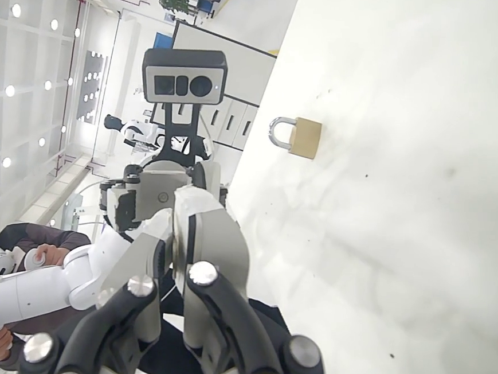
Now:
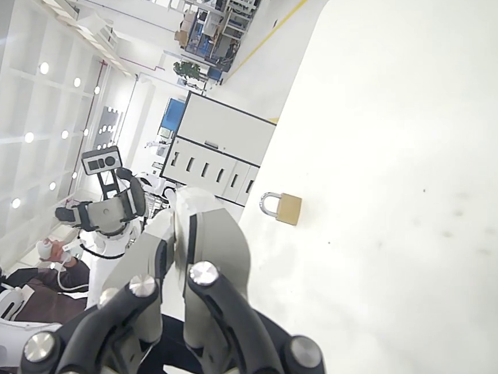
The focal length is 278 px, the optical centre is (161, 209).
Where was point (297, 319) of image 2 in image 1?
[318, 273]
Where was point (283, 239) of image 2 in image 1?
[299, 175]
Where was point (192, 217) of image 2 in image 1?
moved
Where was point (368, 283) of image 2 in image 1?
[429, 224]
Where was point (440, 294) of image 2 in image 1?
out of view
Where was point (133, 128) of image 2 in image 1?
[120, 73]
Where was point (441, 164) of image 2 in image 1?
out of view
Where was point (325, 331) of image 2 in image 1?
[358, 289]
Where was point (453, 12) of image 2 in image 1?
out of view
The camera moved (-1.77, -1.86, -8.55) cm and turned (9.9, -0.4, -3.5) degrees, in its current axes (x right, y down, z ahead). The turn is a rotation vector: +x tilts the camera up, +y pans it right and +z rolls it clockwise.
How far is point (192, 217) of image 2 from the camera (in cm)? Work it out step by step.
In image 1: it moved, so can't triangulate
Depth ≈ 10.0 cm
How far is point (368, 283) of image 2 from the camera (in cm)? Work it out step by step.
In image 1: (429, 224)
Lens distortion: too large to triangulate
Depth ≈ 25.5 cm
